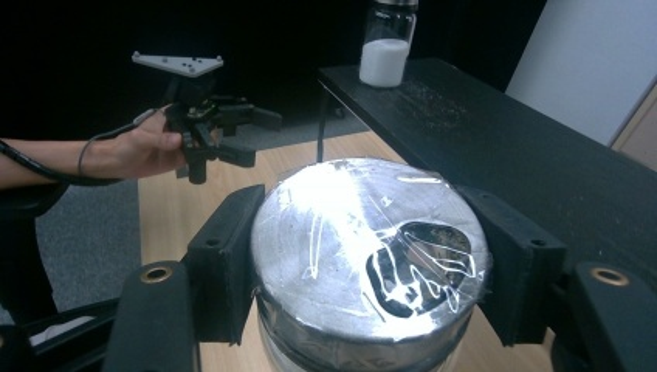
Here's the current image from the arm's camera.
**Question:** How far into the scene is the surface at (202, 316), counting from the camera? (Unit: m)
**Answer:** 0.073 metres

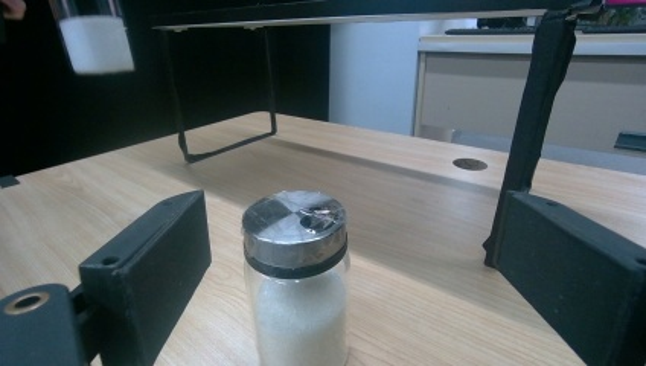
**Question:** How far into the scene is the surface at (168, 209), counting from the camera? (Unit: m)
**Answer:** 0.084 metres

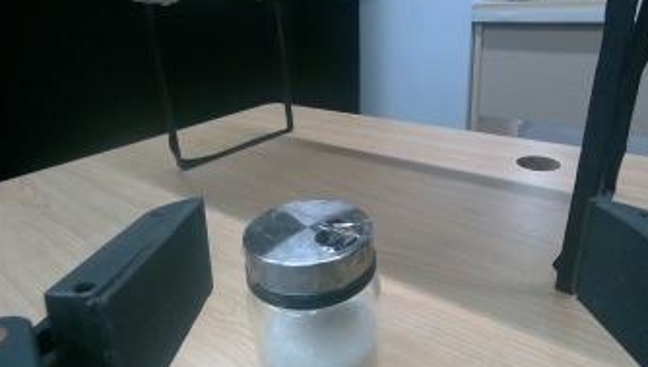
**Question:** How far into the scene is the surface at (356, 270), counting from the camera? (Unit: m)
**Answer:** 0.195 metres

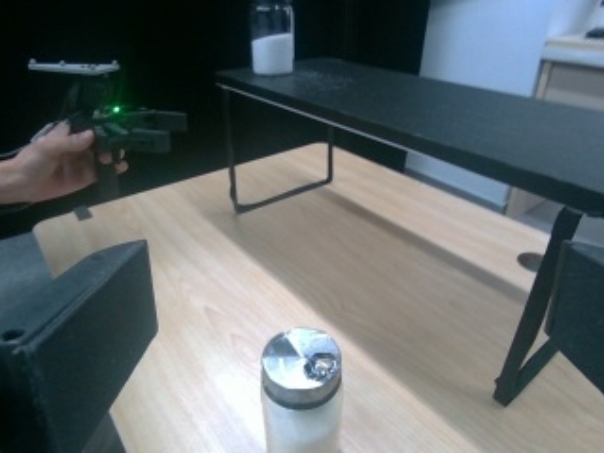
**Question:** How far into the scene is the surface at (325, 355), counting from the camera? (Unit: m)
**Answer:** 0.317 metres

